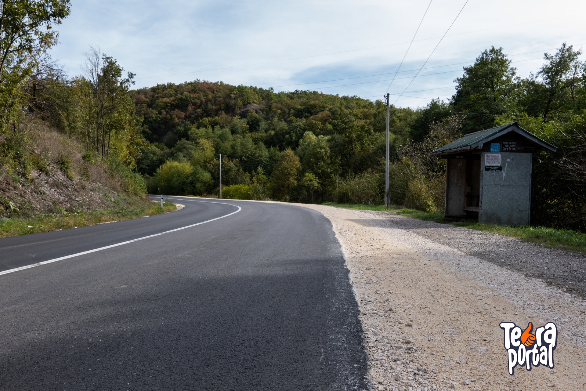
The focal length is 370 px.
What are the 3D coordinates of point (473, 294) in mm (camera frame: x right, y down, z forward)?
(2278, 1248, 4617)

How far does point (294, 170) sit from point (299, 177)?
1.35 metres

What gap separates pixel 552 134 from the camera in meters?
12.6

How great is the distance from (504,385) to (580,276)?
169 inches

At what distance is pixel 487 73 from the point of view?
119ft

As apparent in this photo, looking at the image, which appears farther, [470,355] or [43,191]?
[43,191]

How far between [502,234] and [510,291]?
658 centimetres

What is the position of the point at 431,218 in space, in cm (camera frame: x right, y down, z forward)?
(598, 100, 1580)

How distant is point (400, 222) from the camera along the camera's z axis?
48.5 ft

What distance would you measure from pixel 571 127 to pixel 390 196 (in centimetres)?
1632

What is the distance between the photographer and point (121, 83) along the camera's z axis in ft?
80.8

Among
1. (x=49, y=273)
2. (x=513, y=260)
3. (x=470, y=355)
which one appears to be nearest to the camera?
(x=470, y=355)

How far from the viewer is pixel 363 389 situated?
2.46 m

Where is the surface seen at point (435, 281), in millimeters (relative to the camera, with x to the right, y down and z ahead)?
(2055, 1237, 5258)

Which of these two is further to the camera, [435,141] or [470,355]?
[435,141]

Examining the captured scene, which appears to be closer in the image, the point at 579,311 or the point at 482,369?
the point at 482,369

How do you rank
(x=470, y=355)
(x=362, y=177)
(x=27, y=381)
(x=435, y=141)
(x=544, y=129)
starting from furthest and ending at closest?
(x=362, y=177) > (x=435, y=141) > (x=544, y=129) > (x=470, y=355) > (x=27, y=381)

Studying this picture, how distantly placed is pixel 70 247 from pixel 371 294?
6.62m

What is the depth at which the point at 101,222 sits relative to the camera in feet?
47.7

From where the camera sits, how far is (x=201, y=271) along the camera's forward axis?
5805 millimetres

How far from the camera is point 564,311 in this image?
156 inches

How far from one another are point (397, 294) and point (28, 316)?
13.4 feet

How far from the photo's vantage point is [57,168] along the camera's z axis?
17.0 m
